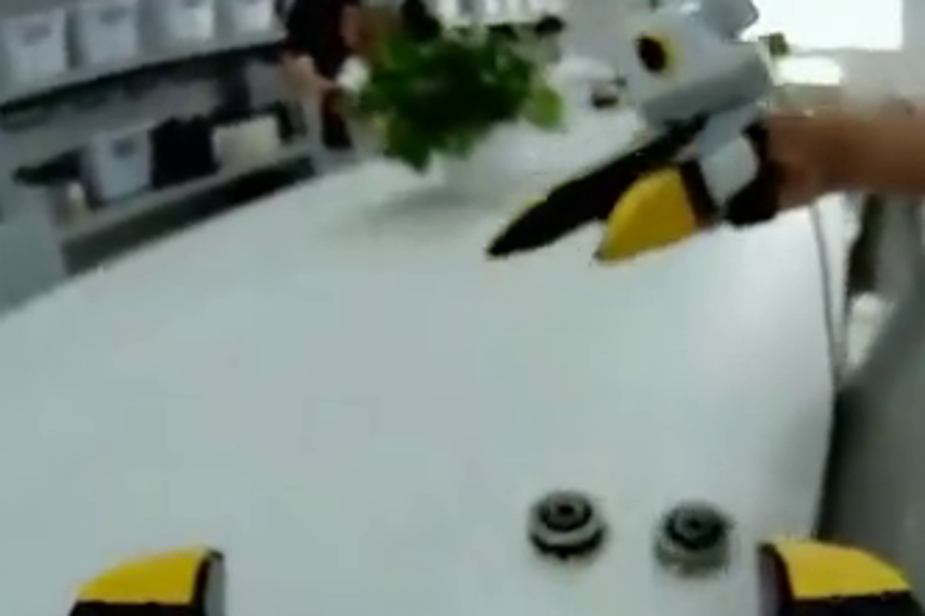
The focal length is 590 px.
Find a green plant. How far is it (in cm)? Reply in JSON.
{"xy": [437, 95], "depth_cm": 90.2}
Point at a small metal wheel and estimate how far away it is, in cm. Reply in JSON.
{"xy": [565, 525], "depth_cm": 29.2}
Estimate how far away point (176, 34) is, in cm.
195.1
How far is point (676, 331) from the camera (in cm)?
50.4
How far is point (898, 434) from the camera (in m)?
0.283
